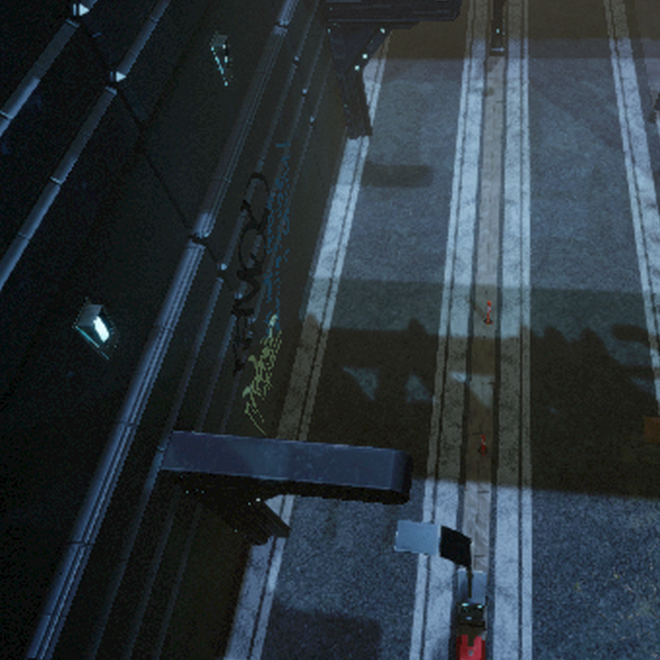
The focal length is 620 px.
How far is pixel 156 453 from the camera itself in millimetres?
9752

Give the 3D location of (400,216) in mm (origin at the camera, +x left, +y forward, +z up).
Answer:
(-2075, 17492, 3320)

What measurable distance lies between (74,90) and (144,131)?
70.5 inches

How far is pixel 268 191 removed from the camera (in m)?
13.0

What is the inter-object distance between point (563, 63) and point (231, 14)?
13.4 meters

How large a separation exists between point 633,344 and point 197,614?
1080cm

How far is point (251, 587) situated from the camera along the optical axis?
1348 cm

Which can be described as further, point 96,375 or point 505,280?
point 505,280

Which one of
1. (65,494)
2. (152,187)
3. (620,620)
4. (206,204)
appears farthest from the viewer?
(620,620)

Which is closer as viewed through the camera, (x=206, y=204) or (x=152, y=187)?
(x=152, y=187)

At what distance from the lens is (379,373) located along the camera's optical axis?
15.2 metres

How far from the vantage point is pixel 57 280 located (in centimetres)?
713

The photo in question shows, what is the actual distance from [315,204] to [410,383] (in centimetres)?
571

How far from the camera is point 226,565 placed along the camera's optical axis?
516 inches

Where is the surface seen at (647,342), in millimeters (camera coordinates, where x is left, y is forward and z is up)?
(-7622, 14218, -284)

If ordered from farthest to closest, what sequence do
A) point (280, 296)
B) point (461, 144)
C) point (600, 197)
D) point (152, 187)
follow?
1. point (461, 144)
2. point (600, 197)
3. point (280, 296)
4. point (152, 187)

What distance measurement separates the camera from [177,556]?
34.6 feet

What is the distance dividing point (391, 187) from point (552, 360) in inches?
279

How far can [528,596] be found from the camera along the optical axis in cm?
1229

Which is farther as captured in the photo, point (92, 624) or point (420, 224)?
point (420, 224)

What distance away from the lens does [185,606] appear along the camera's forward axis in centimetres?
1101

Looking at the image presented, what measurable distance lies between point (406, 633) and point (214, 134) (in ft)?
32.5

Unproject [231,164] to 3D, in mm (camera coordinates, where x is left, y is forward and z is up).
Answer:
(1736, 11252, 3051)
